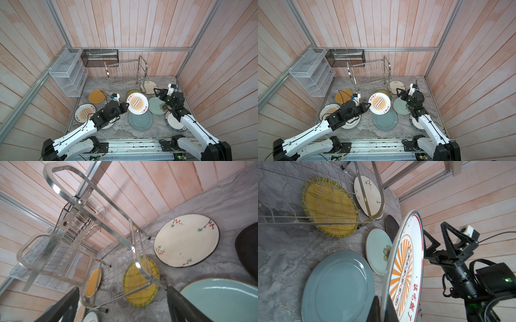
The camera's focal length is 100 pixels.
Prompt: How far does the orange sunburst seen at (406, 266) lie from the point of view of this shot (metres)?
Response: 0.167

Prompt: Need depth of the spot at (322, 241) from the camera. Answer in metres.
Response: 0.285

Prompt: nearer the camera? the spot at (275, 169) or the spot at (260, 264)
Response: spot at (260, 264)

Prompt: What distance is the spot at (410, 204) from the camera at (metres)?
Response: 0.835

